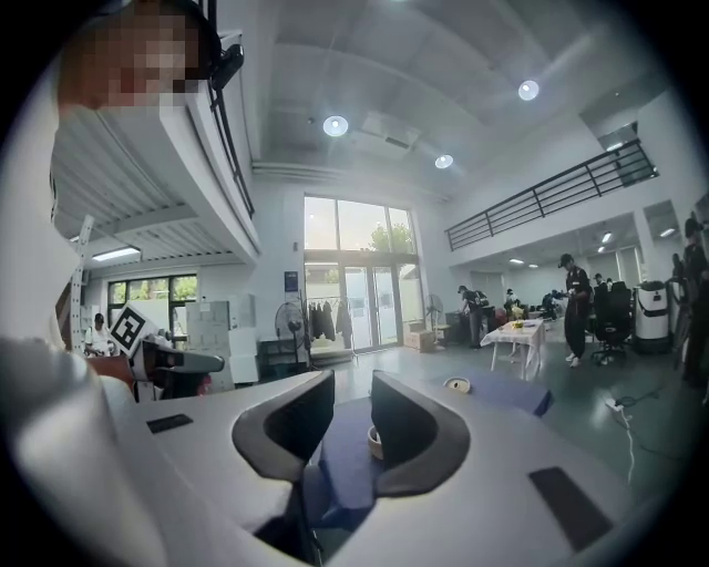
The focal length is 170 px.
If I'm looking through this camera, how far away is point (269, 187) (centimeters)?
365.8 centimeters

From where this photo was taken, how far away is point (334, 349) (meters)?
3.918 meters

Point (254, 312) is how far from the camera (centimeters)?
313.1 centimeters

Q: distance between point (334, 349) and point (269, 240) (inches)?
118.1 inches

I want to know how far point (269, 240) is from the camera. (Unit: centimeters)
352.6 centimeters

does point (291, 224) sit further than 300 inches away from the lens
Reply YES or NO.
NO

